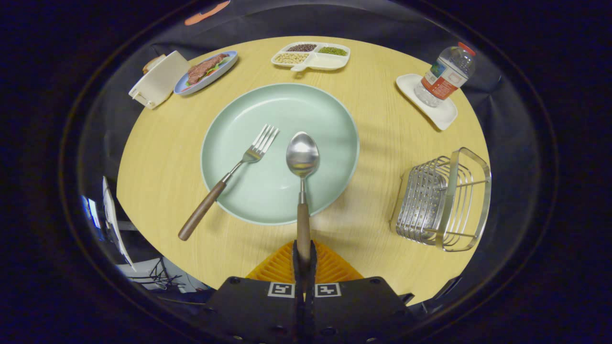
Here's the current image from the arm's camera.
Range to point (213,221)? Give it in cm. 17.3 centimetres
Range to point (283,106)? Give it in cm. 20.4 centimetres
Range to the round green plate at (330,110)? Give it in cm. 19.1 centimetres
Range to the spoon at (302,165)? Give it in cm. 17.4 centimetres
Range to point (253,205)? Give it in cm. 17.2 centimetres
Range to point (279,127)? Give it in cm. 19.8 centimetres
